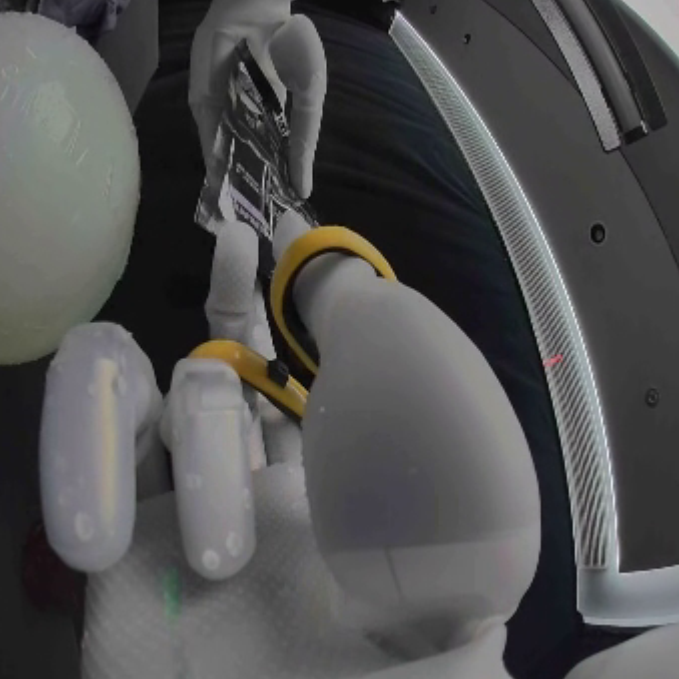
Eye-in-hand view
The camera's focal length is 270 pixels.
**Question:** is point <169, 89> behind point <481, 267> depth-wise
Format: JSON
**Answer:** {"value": false}

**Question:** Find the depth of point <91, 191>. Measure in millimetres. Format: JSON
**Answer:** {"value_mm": 81}

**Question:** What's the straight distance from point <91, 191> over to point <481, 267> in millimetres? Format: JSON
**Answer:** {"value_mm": 1385}

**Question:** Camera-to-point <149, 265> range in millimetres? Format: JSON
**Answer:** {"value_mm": 561}

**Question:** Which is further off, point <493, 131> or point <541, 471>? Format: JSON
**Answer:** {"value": "point <493, 131>"}

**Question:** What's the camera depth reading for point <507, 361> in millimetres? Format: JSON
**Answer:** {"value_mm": 1088}

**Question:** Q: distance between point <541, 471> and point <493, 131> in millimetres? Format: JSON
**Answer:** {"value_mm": 1488}

